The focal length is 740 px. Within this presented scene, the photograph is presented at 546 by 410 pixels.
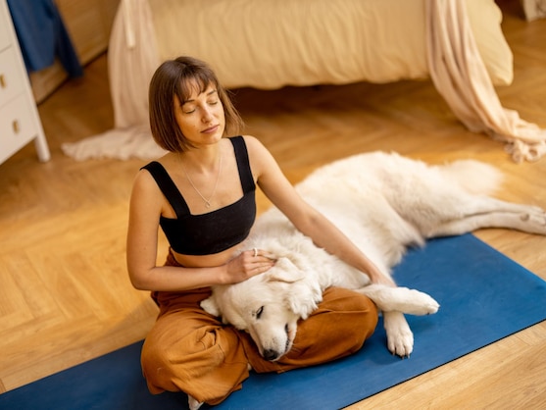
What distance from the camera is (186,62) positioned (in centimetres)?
186

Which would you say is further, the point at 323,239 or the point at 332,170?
the point at 332,170

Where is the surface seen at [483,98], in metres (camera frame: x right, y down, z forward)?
(0.89, -0.45, 3.13)

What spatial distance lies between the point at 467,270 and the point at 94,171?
1.85 meters

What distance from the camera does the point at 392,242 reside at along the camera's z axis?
8.00 ft

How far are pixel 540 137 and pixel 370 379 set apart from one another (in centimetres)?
155

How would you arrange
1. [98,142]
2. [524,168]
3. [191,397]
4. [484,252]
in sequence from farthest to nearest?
1. [98,142]
2. [524,168]
3. [484,252]
4. [191,397]

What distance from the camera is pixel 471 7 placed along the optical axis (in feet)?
10.2

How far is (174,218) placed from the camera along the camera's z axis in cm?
198

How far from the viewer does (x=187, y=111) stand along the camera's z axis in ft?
6.04

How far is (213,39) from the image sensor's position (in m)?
3.45

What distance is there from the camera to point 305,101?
3.87 m

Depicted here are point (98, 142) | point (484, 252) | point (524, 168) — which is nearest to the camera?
point (484, 252)

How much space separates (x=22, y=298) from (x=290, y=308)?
3.70 feet

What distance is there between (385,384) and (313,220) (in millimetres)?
500

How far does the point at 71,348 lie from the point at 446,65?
1962mm

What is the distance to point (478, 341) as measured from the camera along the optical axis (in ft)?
6.76

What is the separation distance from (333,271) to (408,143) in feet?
4.34

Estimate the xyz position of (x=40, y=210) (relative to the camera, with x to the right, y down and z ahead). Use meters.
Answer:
(-1.00, 0.02, 3.18)

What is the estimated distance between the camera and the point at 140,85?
3.57m

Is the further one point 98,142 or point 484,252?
point 98,142

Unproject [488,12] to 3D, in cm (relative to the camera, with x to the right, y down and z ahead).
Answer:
(91, -81, 313)
